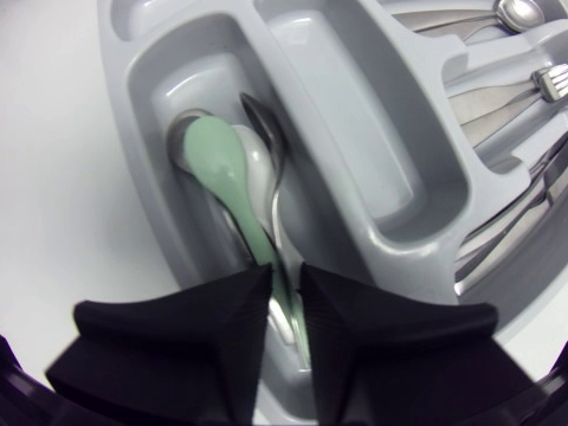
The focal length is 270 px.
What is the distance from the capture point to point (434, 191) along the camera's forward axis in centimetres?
10.2

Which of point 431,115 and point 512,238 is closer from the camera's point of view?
point 431,115

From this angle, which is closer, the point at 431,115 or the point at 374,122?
the point at 431,115

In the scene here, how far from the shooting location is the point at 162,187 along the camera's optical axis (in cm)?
10.0

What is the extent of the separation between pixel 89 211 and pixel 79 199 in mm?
11

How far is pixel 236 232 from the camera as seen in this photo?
0.118 m

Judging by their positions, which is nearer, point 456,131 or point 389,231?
point 456,131

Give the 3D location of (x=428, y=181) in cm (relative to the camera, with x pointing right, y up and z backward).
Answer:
(6.2, 1.3, -10.3)

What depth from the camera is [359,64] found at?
10.9cm

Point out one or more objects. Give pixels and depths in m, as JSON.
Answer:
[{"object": "organizer", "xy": [135, 71], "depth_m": 0.098}, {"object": "metal spoon", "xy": [281, 278], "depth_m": 0.114}]

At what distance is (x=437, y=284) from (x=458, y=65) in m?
0.099

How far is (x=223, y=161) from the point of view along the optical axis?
107 mm

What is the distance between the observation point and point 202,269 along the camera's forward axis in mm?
103

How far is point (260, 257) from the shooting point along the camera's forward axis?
0.372 feet

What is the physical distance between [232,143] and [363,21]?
0.078 metres

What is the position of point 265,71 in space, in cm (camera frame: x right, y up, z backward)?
(-0.7, 5.2, -9.0)

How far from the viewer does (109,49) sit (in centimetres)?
9.6

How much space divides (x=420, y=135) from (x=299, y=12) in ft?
0.287
